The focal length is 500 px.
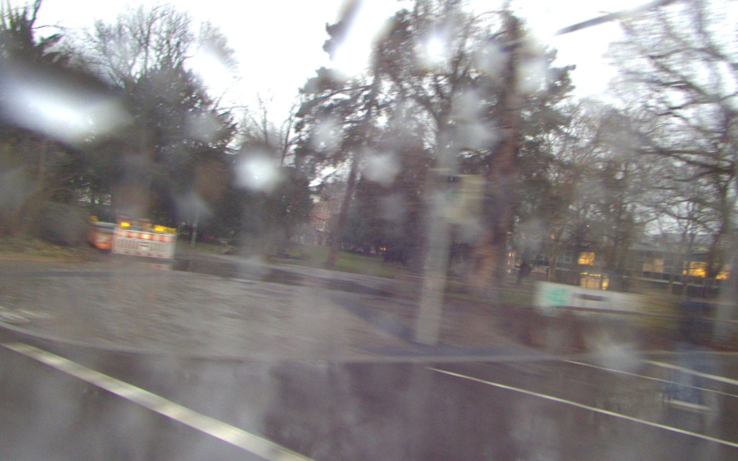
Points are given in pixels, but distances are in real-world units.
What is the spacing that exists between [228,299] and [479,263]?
14161 mm

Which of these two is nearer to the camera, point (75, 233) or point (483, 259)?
point (75, 233)

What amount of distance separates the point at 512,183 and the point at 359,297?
10.2m

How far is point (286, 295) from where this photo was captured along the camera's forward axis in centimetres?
1443

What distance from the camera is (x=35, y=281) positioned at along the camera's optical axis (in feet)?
38.1

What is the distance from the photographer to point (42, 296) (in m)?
9.80

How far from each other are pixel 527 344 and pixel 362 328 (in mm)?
3738

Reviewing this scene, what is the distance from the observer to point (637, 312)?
1386 centimetres

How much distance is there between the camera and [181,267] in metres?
20.8

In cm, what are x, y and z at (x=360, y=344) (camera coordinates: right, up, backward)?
(-14, -190, -858)

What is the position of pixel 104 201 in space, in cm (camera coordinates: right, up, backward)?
(-1016, 104, -1983)

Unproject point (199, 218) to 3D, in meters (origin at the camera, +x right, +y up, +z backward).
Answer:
(-16.36, 1.04, -49.49)

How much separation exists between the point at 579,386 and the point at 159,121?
144ft

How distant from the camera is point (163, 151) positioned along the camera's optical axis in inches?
1916

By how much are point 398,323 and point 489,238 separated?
1300 cm

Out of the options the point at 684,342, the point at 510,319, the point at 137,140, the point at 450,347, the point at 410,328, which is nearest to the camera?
the point at 684,342

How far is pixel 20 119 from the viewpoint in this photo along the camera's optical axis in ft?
78.6

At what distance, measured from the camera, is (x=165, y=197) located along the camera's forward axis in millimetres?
46525

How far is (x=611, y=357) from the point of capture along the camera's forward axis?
10.4 metres

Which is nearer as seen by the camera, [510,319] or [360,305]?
[510,319]

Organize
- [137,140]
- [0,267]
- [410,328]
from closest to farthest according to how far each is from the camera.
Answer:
[410,328], [0,267], [137,140]

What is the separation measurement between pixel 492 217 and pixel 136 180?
29.8 meters
